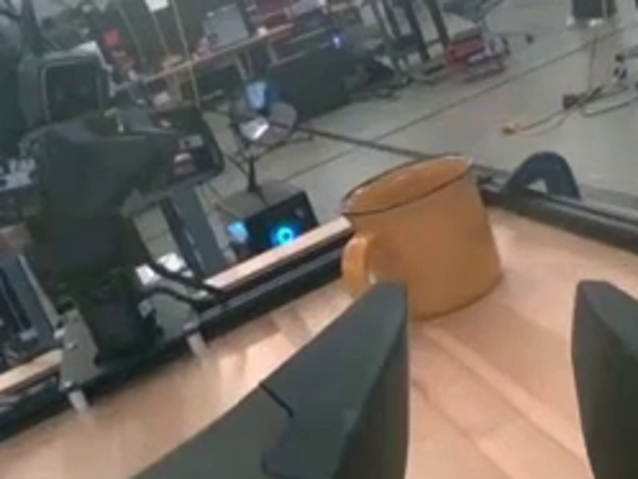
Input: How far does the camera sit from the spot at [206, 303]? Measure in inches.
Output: About 32.3 inches.
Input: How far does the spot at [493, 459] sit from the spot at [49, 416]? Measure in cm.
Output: About 46.6 centimetres.
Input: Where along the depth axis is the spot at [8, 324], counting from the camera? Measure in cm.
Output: About 223.1 centimetres.
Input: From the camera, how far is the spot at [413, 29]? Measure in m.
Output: About 5.491 metres.
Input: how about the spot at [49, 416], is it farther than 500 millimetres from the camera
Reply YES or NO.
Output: YES.
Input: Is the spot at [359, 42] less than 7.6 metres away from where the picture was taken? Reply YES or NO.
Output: YES.
